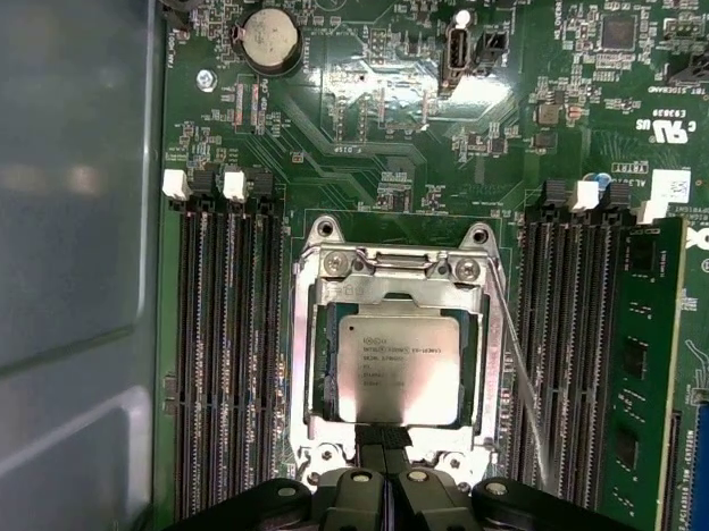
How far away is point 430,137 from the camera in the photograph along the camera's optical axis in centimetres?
16.2

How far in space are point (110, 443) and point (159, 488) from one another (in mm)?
32

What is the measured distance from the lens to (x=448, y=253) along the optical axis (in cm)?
15.6

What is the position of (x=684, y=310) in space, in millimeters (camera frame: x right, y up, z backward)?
(119, -16, -160)

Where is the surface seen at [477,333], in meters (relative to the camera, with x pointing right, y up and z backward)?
(0.044, -0.024, -0.161)

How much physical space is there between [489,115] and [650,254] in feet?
0.232

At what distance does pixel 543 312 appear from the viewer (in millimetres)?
160

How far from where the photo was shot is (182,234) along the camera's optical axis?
0.163 m

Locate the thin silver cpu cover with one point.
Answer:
[394, 288]

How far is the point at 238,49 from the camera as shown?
160 mm

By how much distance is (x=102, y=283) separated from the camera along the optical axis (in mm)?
139

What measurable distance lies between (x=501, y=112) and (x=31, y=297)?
0.155m

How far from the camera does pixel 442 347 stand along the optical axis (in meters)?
0.155

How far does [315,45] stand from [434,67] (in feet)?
0.144

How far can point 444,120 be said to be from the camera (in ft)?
0.530

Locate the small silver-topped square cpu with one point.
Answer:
[399,367]

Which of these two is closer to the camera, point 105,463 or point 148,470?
point 105,463
